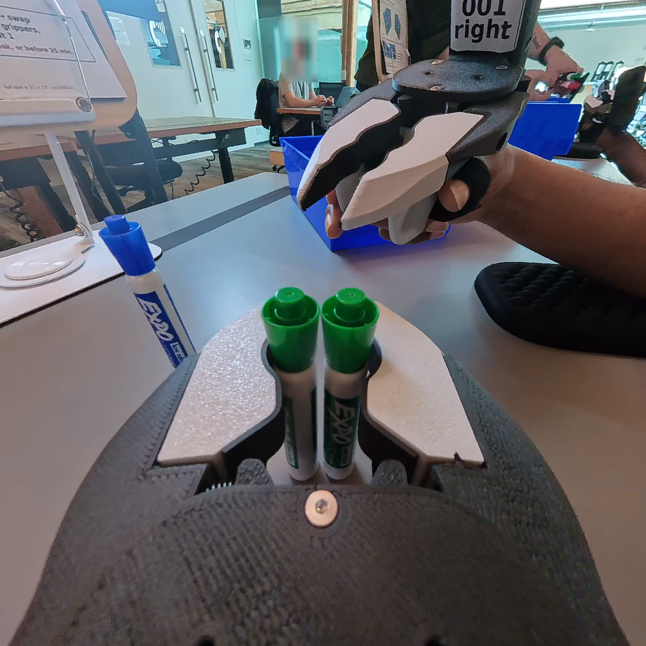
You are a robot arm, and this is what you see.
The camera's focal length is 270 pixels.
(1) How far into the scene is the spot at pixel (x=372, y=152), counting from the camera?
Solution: 157 mm.
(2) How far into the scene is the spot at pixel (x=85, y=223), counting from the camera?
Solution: 363 mm.
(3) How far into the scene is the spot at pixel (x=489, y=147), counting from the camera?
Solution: 132 mm.
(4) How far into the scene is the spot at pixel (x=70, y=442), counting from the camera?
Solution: 172 mm.
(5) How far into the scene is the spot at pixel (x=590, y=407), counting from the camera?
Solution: 190 mm.
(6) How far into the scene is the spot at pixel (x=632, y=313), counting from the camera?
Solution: 235 mm.
